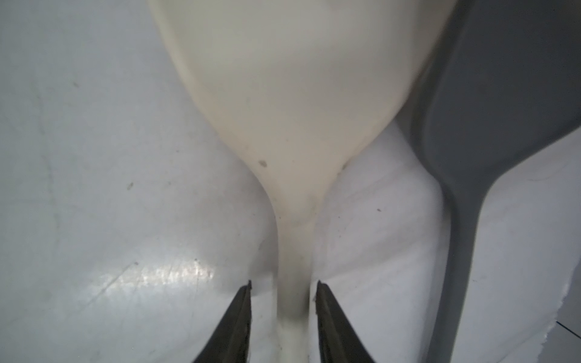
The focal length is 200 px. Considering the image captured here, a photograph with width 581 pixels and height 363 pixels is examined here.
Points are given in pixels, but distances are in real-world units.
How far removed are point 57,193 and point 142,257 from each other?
1.45 inches

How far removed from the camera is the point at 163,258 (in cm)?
8.7

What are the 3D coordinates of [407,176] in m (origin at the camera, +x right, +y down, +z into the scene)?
(0.057, -0.002, 0.093)

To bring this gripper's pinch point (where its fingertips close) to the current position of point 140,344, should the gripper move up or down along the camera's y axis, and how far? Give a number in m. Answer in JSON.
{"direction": "down", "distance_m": 0.022}

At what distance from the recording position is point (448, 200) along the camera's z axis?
0.314ft

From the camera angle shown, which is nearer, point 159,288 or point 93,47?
point 93,47

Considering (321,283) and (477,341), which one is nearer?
(321,283)

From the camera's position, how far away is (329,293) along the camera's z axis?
0.085 m

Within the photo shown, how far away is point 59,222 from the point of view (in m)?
0.077

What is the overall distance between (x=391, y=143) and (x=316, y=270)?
0.213ft

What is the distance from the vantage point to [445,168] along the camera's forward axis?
85mm

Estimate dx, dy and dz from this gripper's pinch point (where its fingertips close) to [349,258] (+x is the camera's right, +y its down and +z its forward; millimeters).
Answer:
(32, -15, 5)

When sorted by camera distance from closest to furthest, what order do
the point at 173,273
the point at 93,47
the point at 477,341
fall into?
the point at 93,47, the point at 173,273, the point at 477,341

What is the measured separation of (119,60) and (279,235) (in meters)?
0.080

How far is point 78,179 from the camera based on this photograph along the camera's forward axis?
0.075 meters

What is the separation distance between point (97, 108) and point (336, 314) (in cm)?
10.8

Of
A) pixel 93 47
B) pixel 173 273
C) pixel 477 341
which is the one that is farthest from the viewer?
pixel 477 341

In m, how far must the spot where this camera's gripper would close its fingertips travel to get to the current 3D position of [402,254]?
0.063

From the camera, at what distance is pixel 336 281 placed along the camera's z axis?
102mm

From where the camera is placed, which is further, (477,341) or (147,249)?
(477,341)

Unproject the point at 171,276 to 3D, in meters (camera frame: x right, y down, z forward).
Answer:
(-0.049, 0.039, 0.090)

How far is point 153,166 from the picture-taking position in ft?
0.253

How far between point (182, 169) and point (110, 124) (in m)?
0.027

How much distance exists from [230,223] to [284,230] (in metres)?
0.024

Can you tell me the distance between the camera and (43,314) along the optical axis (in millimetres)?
86

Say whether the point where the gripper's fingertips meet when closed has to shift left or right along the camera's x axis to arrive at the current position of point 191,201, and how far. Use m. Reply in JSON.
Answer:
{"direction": "left", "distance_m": 0.038}

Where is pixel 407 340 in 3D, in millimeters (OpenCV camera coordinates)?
(74, 87, 119)
